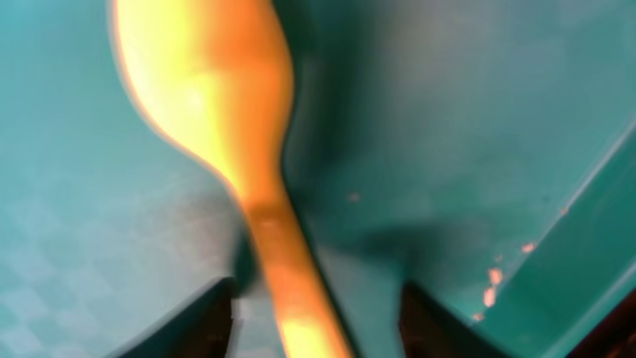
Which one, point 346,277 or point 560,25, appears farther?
point 346,277

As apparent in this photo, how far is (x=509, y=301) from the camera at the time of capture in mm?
99

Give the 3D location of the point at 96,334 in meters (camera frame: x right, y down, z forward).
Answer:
(-0.076, 0.054, 0.111)

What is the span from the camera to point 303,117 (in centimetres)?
8.3

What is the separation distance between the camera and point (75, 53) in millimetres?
79

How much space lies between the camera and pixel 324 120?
0.08 metres

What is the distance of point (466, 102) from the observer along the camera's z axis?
0.08 metres

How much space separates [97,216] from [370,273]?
0.274 ft

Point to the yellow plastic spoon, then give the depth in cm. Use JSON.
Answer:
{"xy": [204, 89], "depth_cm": 7.0}

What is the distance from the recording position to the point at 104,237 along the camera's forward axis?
0.319 ft

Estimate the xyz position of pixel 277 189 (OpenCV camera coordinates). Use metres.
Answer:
(-0.010, 0.003, 0.084)

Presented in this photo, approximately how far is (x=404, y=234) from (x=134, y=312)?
9.2 centimetres

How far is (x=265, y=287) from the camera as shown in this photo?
101 millimetres

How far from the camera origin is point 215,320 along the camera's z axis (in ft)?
0.25

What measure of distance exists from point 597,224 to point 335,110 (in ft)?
0.25

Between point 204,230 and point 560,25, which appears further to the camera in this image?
point 204,230

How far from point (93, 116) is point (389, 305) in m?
0.10
